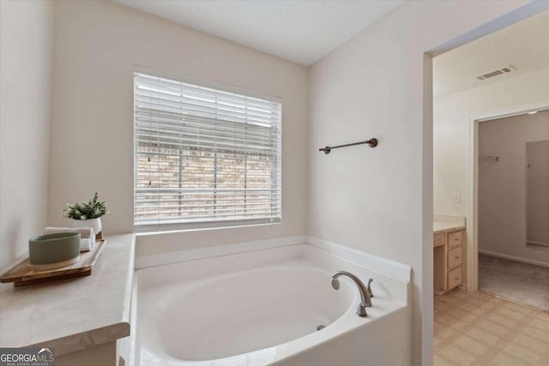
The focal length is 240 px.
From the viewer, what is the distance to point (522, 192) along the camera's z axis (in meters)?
3.73

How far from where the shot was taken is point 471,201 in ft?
9.42

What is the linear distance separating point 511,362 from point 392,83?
2171 mm

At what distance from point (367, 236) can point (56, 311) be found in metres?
1.71

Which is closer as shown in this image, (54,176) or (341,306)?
(54,176)

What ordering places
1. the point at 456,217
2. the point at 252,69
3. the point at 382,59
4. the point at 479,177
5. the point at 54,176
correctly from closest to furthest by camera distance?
the point at 54,176, the point at 382,59, the point at 252,69, the point at 456,217, the point at 479,177

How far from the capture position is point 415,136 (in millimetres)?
1460

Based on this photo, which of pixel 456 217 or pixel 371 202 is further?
pixel 456 217

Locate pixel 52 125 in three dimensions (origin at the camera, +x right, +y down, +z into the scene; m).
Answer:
(-1.33, -0.34, 1.42)

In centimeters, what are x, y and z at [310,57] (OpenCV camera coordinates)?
(34, -119, 224)

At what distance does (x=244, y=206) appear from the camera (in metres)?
2.11

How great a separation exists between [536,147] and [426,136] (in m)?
3.82

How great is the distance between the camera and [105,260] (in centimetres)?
105

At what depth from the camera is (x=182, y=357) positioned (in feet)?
4.78

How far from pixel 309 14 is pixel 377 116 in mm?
860

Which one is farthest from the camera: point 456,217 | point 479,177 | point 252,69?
point 479,177

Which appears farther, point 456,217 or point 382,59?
point 456,217

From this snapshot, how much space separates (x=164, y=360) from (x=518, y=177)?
5.22 m

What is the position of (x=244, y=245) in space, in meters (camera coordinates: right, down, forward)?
(-0.26, 0.55, 2.06)

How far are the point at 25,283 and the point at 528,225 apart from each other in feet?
18.6

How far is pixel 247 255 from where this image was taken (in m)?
2.05

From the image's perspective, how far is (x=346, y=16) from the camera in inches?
65.9

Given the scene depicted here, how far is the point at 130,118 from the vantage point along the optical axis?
5.36ft
